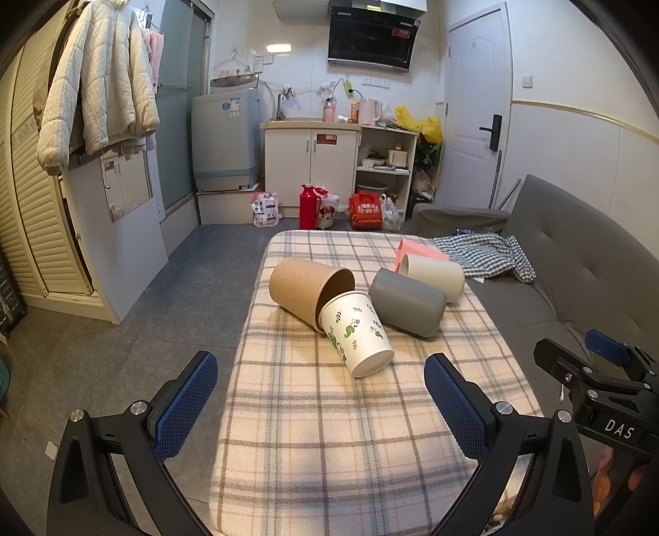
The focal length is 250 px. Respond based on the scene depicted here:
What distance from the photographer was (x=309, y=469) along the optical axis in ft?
0.613

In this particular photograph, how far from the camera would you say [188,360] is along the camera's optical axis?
33.61 inches

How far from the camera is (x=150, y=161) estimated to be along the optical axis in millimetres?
1097

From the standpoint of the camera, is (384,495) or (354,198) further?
(354,198)

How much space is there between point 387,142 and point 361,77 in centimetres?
66.3

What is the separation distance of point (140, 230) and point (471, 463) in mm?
1532

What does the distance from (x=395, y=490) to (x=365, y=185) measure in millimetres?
2057

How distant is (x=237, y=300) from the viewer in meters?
1.171

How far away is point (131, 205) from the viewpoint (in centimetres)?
98.9

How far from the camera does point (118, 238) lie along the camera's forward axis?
91.5 centimetres

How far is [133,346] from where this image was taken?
85.4cm

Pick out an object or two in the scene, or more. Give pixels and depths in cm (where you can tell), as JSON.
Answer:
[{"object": "grey cup", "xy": [406, 303], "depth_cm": 30.5}, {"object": "brown paper cup", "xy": [307, 290], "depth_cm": 29.4}, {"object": "cream cup", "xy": [435, 272], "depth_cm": 35.4}, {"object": "plaid-covered table", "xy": [313, 433], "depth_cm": 21.9}, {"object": "pink box", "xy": [416, 249]}]

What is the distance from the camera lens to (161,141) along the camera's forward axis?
1199 millimetres

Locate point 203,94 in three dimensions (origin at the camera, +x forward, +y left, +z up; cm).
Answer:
(155.7, 99.9, 161.1)

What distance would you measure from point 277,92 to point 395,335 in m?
2.254

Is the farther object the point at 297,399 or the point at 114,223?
the point at 114,223

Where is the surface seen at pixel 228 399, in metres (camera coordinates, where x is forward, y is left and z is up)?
(0.244, 0.100, -0.128)

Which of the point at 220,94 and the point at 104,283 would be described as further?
the point at 220,94
